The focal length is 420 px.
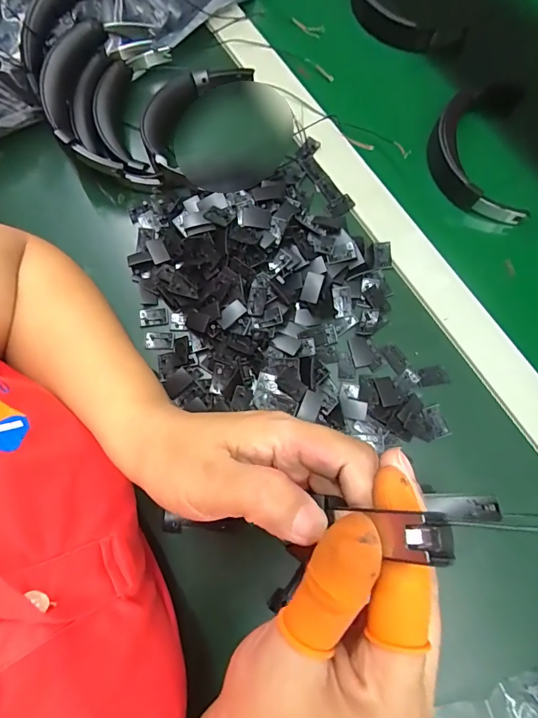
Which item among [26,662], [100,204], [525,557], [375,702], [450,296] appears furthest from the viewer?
[100,204]

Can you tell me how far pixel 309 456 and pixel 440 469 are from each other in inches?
7.85

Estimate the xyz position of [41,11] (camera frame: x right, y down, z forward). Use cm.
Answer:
(-19.8, -30.1, 35.8)

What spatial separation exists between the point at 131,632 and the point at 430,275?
34.2 centimetres

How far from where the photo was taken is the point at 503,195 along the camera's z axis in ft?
1.310

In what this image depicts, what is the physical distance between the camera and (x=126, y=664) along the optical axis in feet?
0.629

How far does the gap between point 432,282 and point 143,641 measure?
337mm

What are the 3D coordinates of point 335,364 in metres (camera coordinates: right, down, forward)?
(0.057, 0.004, 0.359)

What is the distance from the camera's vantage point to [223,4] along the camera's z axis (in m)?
0.448

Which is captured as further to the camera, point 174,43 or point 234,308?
point 174,43

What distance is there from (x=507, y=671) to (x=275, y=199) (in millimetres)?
401

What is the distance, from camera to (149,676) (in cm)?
19.6

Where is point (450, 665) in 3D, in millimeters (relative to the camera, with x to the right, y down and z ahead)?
(128, 217, 300)

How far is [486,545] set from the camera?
1.051 feet

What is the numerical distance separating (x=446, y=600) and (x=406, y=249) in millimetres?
286

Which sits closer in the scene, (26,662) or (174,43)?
(26,662)

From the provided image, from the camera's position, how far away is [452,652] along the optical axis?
30.3 cm

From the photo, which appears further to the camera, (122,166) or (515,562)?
(122,166)

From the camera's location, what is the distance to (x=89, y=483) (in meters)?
0.218

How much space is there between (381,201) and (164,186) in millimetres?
206

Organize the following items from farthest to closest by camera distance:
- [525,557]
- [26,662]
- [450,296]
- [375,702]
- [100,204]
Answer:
[100,204], [450,296], [525,557], [26,662], [375,702]

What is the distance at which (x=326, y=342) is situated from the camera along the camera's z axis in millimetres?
362

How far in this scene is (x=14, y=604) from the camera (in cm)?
16.4
